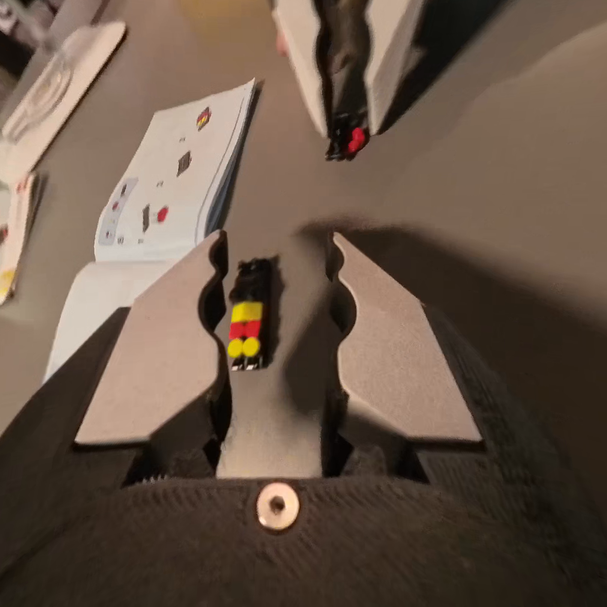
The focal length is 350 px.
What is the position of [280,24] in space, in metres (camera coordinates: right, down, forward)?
(-0.012, -0.139, 0.156)

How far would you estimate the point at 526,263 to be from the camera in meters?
0.13

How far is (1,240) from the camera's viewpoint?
0.30m

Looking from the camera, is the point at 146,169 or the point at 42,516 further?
the point at 146,169

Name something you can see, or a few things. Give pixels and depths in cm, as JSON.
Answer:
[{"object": "pale flat tray", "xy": [57, 91], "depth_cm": 36.2}, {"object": "grey worktop", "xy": [494, 216], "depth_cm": 13.8}, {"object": "longer lego build", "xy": [252, 314], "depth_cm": 15.9}]

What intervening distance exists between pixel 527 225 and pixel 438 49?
0.11 m

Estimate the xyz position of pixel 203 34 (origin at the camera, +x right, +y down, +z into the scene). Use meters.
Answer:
(-0.089, -0.241, 0.277)

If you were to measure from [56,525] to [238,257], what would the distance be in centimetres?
14.6

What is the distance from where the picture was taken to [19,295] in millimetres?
270

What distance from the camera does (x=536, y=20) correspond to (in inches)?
6.05

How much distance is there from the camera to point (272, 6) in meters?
0.15

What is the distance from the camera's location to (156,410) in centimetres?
6.8

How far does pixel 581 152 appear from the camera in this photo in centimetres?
13.2

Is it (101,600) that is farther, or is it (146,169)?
(146,169)

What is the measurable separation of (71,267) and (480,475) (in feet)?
0.94

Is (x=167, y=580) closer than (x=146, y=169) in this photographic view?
Yes

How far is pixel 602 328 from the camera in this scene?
0.381 ft

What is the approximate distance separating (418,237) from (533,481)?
0.340 feet
